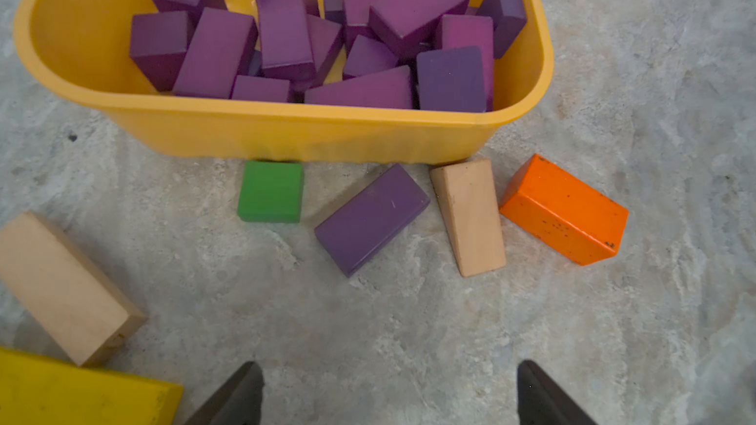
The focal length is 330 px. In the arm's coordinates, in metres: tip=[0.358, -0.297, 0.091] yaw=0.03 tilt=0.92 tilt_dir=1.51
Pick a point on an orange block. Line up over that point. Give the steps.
Orange block: at (552, 205)
Where the gripper would land: (374, 365)
Error right in the image ≈ 0.093 m
Error up in the image ≈ 0.072 m
Image right, in the arm's axes = (cos(yaw), sin(yaw)) = (cos(0.03), sin(0.03)) = (1.000, 0.030)
Image up, in the arm's axes = (-sin(yaw), cos(yaw)) = (-0.030, 1.000)
Move = error right × image right + error up × image up = 0.093 × (1.000, 0.030) + 0.072 × (-0.030, 1.000) = (0.091, 0.075) m
Goal = tip + move = (0.358, -0.297) + (0.091, 0.075) = (0.449, -0.222) m
Distance to move = √(0.091² + 0.075²) = 0.118 m
Lined up already (within 0.02 m)? 0.118 ≥ 0.02, so no
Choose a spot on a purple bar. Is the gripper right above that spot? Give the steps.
Purple bar: at (354, 233)
Where the gripper would land: (374, 365)
Error right in the image ≈ -0.012 m
Error up in the image ≈ 0.058 m
Image right, in the arm's axes = (cos(yaw), sin(yaw)) = (cos(0.03), sin(0.03)) = (1.000, 0.030)
Image up, in the arm's axes = (-sin(yaw), cos(yaw)) = (-0.030, 1.000)
Move = error right × image right + error up × image up = -0.012 × (1.000, 0.030) + 0.058 × (-0.030, 1.000) = (-0.014, 0.058) m
Goal = tip + move = (0.358, -0.297) + (-0.014, 0.058) = (0.344, -0.239) m
Distance to move = √((-0.014)² + 0.058²) = 0.060 m
Lined up (within 0.02 m)? 0.060 ≥ 0.02, so no
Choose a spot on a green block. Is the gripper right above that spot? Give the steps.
Green block: at (273, 180)
Where the gripper would land: (374, 365)
Error right in the image ≈ -0.057 m
Error up in the image ≈ 0.085 m
Image right, in the arm's axes = (cos(yaw), sin(yaw)) = (cos(0.03), sin(0.03)) = (1.000, 0.030)
Image up, in the arm's axes = (-sin(yaw), cos(yaw)) = (-0.030, 1.000)
Move = error right × image right + error up × image up = -0.057 × (1.000, 0.030) + 0.085 × (-0.030, 1.000) = (-0.060, 0.083) m
Goal = tip + move = (0.358, -0.297) + (-0.060, 0.083) = (0.298, -0.214) m
Distance to move = √((-0.060)² + 0.083²) = 0.102 m
Lined up (within 0.02 m)? 0.102 ≥ 0.02, so no
